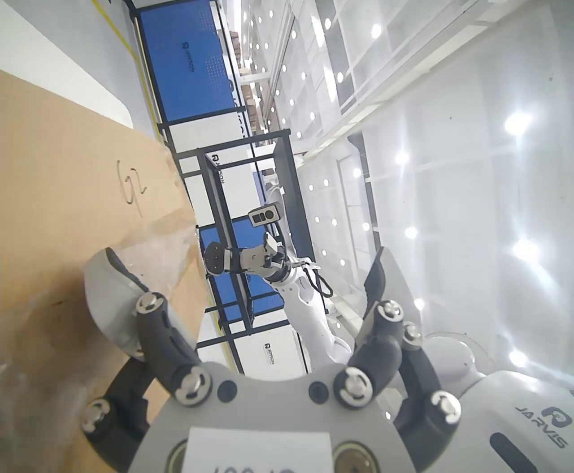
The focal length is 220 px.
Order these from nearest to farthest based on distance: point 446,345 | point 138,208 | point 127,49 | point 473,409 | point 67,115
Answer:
point 67,115 < point 138,208 < point 473,409 < point 446,345 < point 127,49

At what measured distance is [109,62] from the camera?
5.722 feet

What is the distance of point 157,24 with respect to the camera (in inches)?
96.27

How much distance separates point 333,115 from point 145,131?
3725 mm

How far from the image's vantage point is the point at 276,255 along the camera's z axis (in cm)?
38.2

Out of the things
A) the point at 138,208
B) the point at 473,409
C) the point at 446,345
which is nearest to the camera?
the point at 138,208

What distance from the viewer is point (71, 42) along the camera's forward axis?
124.3 centimetres

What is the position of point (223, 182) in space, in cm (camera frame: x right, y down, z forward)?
(-70.3, -80.8, 298.8)

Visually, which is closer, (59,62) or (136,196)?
(136,196)

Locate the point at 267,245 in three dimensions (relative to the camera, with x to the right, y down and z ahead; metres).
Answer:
(-0.011, 0.008, 0.358)

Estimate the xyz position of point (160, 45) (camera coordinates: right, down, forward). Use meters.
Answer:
(-1.421, -2.433, 2.497)

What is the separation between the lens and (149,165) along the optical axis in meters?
0.211

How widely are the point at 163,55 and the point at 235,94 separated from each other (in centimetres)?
98.4

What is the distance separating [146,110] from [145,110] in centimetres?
3.0

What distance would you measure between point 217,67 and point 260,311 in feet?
10.904

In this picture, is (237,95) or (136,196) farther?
(237,95)

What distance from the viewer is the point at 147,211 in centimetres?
18.1

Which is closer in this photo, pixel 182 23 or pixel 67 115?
pixel 67 115

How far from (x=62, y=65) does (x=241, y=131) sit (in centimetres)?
277.1

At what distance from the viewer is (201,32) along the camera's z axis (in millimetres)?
2526

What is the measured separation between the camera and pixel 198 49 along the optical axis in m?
2.562

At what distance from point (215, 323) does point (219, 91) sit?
10.272 feet

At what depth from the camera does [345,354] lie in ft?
1.777
